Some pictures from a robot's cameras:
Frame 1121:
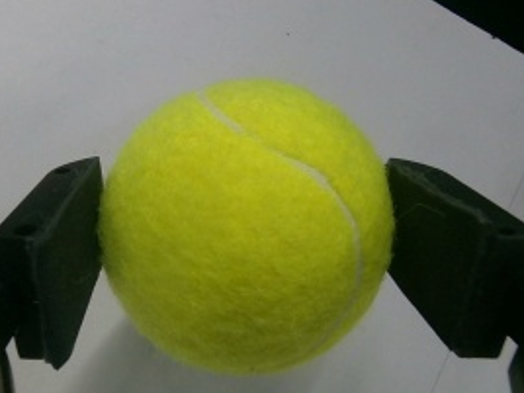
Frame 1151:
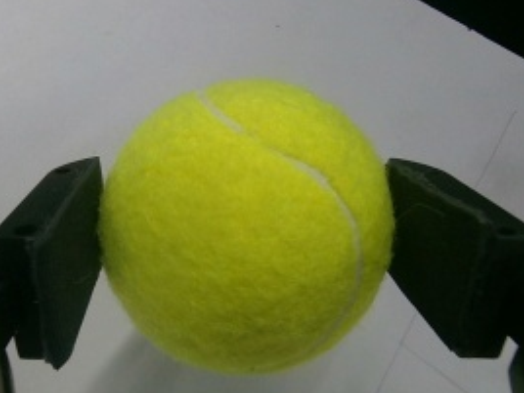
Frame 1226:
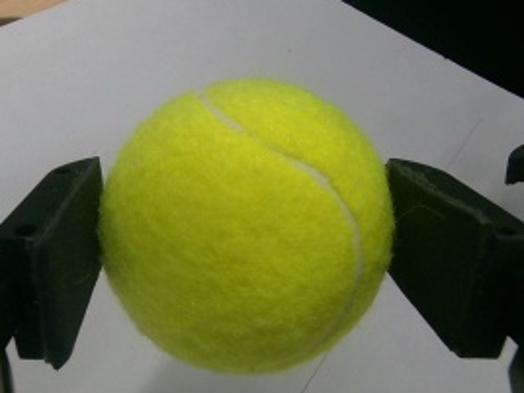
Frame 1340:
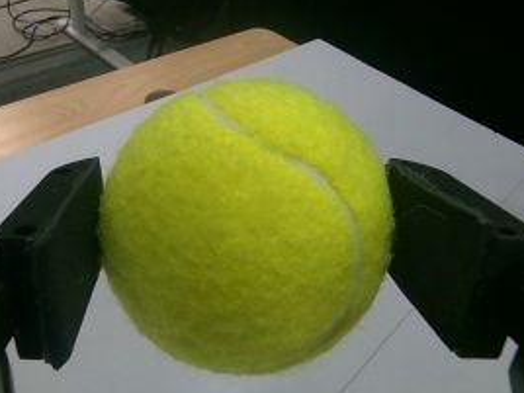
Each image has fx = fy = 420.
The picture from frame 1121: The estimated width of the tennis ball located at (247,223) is 7cm.
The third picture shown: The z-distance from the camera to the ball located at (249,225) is 8cm.
